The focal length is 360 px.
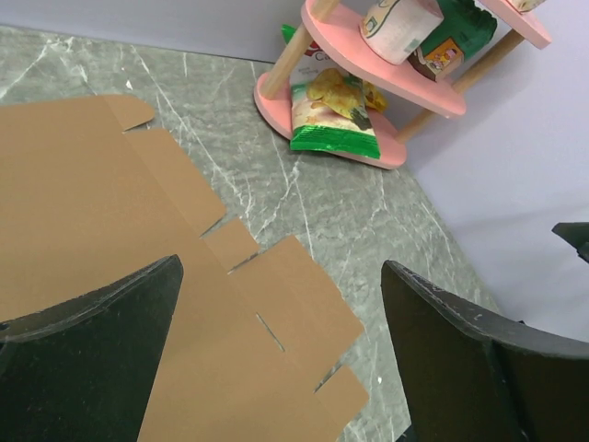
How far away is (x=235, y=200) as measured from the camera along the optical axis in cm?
53.4

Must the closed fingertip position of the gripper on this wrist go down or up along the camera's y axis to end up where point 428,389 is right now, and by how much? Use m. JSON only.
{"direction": "down", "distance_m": 0.027}

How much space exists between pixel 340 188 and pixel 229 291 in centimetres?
32.4

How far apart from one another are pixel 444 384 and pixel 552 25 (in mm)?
833

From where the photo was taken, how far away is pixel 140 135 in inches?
19.70

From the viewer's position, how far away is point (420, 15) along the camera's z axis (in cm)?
54.0

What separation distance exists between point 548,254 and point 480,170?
22.1 centimetres

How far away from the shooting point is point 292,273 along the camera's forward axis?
0.523m

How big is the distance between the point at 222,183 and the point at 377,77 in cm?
29.1

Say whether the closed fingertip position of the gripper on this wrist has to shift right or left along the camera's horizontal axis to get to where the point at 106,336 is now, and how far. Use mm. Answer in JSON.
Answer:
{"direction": "left", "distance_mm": 42}

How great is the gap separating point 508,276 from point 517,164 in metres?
0.249

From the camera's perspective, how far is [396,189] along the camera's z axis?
0.795 meters

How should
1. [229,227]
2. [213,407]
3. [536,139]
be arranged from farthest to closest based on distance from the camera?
[536,139]
[229,227]
[213,407]

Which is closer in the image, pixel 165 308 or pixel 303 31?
pixel 165 308

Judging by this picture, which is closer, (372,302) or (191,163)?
(191,163)

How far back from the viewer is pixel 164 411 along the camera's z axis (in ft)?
1.157

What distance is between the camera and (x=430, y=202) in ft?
2.788

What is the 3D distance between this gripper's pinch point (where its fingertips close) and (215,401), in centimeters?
30.0

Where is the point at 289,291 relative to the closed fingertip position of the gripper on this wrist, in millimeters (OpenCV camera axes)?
(0, 78, 356)

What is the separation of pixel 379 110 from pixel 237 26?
386 millimetres

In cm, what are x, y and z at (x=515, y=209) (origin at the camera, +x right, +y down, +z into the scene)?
(47.6, -3.0, 76.4)

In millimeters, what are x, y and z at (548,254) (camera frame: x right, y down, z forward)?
(528, 65, 736)

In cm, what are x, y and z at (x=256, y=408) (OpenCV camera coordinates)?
(-4.1, 20.7, 40.1)

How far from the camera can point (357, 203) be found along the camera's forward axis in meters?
0.694

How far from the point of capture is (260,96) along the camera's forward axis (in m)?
0.650

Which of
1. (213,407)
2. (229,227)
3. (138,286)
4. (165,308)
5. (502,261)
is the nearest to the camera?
(138,286)

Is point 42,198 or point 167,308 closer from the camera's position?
point 167,308
